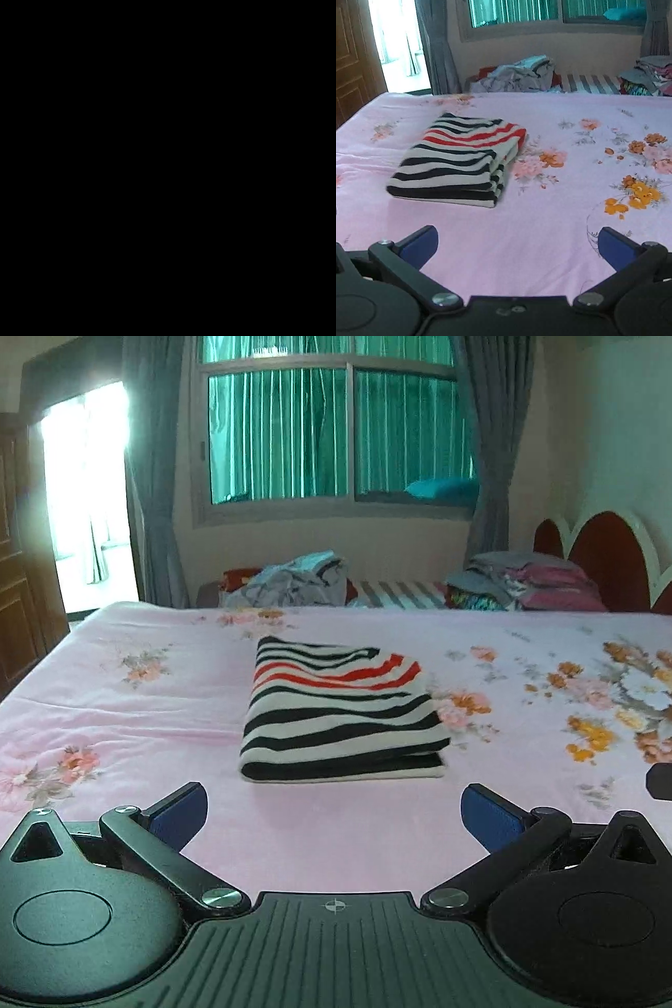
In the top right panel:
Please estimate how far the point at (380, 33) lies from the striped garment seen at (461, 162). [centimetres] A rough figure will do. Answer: around 391 cm
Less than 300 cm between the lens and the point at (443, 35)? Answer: yes
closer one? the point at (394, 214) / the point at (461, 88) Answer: the point at (394, 214)
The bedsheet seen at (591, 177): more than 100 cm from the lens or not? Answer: no
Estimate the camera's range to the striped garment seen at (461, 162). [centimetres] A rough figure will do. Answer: around 44 cm
